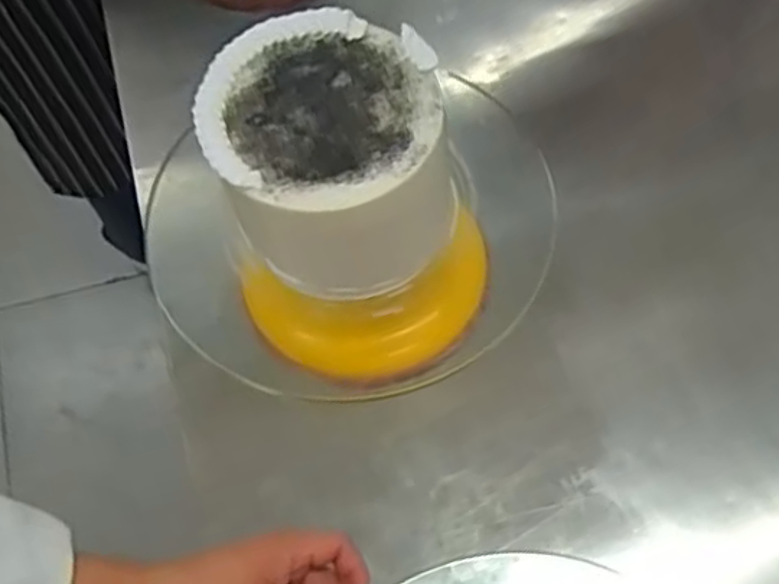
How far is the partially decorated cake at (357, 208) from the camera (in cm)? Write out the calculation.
Opposite edges: (329, 8), (329, 300)
Actual size ≈ 19.3 cm
Size in the image = 300 - 8 = 292 px
Focal length ≈ 800 px
Depth = focal length × actual size / size in the image = 800 × 19.3 / 292 = 52.9 cm
